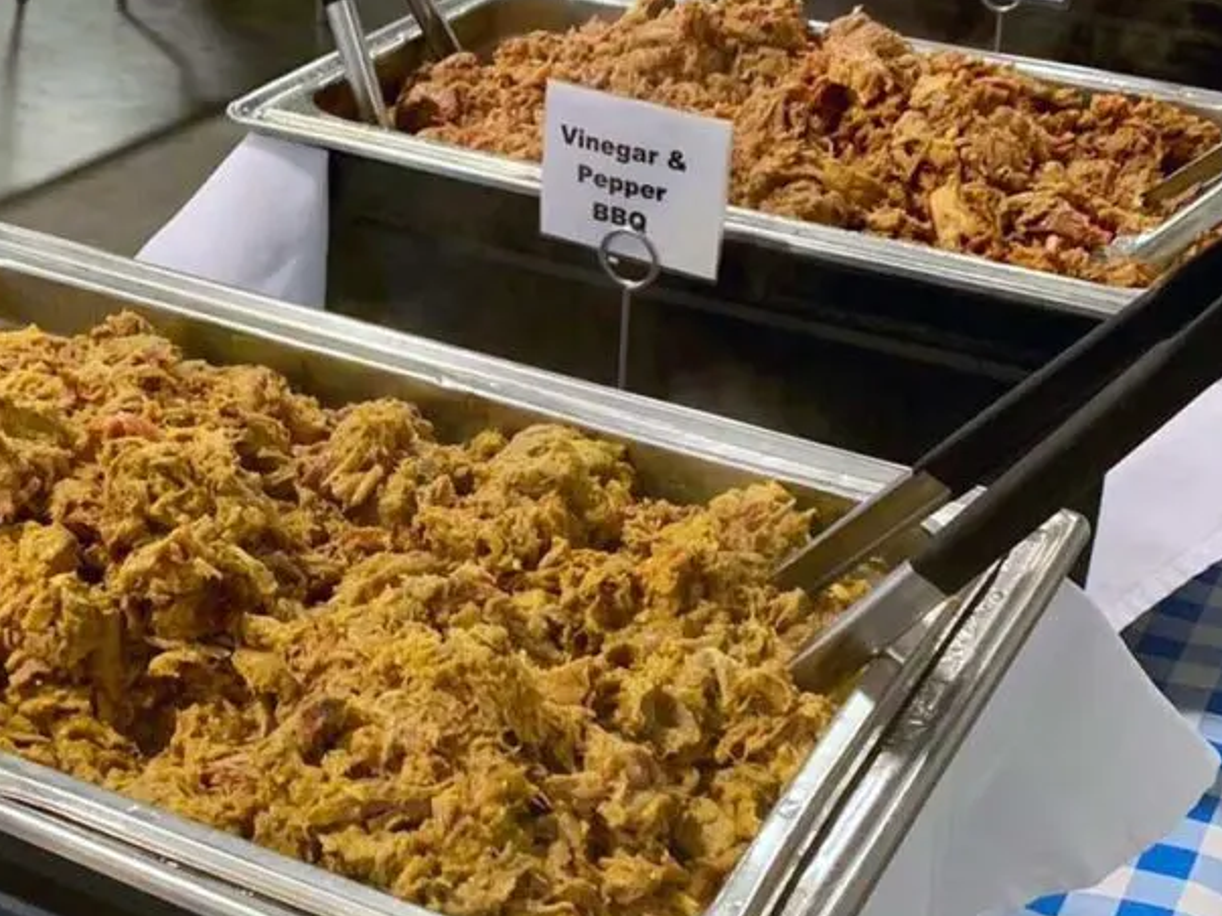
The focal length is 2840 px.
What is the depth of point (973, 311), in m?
1.267
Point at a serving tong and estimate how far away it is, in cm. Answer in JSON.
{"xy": [1044, 442], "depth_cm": 90.3}
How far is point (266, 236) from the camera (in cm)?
142.1
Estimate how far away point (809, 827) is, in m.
0.881
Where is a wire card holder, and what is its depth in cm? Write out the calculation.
Pixel: (629, 282)
Edge pixels: (625, 388), (629, 230)
Apparent size = √((629 - 625)² + (388 - 230)²) = 158 px
True size ≈ 7.2 cm
Depth = focal length × true size / apparent size = 2840 × 7.2 / 158 = 129.4 cm
